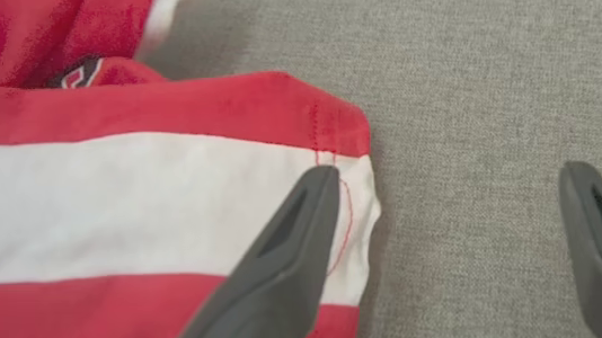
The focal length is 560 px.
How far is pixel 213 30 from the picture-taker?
0.806ft

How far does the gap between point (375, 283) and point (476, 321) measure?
3.1 cm

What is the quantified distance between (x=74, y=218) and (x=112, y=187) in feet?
0.033

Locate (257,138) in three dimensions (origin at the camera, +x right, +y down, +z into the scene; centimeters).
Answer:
(-1.0, -0.8, 15.4)

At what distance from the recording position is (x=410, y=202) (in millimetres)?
169

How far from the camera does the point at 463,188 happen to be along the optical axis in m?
0.164

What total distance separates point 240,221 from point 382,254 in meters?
0.045

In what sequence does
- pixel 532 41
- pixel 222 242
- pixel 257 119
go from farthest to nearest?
pixel 532 41, pixel 257 119, pixel 222 242

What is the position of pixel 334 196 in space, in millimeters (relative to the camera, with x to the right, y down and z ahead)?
(6, 5, 105)

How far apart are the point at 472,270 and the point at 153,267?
80 millimetres

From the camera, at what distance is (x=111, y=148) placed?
0.155 meters

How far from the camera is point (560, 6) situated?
19.2 cm

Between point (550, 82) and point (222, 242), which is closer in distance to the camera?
point (222, 242)

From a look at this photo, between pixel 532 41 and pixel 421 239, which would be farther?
pixel 532 41

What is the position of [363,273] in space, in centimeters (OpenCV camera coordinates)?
(1.6, 2.8, 14.8)

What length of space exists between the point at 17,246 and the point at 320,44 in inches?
4.77

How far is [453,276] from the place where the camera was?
152 mm

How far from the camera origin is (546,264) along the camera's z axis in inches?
5.62

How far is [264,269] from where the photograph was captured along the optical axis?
8.8cm

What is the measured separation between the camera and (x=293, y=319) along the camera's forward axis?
89 mm

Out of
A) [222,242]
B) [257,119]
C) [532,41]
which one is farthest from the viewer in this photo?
[532,41]

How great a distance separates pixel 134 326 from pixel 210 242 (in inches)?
0.92
